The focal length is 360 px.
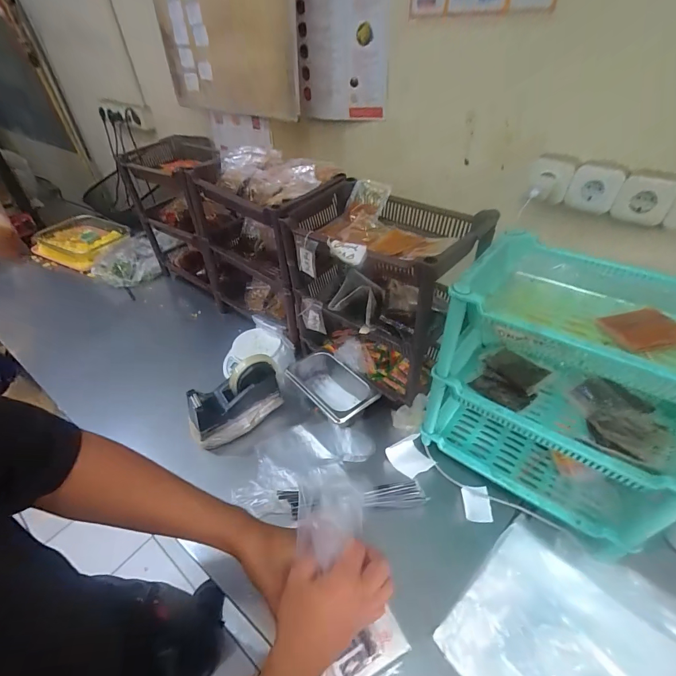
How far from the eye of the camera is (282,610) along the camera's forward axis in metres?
0.340

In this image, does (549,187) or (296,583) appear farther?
(549,187)

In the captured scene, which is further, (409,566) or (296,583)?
(409,566)

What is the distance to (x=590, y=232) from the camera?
724 millimetres

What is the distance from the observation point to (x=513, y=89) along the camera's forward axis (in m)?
0.688

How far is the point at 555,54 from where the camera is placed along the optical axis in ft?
1.907

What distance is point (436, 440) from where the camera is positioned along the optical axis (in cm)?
57.6

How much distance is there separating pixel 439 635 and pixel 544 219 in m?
0.755

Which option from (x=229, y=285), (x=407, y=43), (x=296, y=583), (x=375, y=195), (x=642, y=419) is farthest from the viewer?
(x=229, y=285)

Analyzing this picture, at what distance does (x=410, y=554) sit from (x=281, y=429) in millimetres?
299

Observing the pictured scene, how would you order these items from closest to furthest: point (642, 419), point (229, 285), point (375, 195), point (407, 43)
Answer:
point (642, 419) → point (375, 195) → point (407, 43) → point (229, 285)

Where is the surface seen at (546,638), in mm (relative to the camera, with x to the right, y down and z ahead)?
(239, 348, 413)

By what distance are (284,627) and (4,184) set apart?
1833 millimetres

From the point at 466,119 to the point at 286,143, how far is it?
0.652 meters

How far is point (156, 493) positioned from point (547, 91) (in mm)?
842

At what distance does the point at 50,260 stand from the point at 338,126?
1014 mm

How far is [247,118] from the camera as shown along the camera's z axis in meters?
1.212

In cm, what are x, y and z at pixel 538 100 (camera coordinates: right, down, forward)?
(35.0, -41.6, 65.8)

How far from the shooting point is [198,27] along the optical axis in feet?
4.222

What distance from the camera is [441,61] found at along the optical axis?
0.826 m

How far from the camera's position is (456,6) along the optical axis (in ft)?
2.237

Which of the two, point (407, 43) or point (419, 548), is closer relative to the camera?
point (419, 548)

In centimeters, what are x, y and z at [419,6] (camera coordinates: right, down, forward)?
(15.6, -63.7, 71.7)
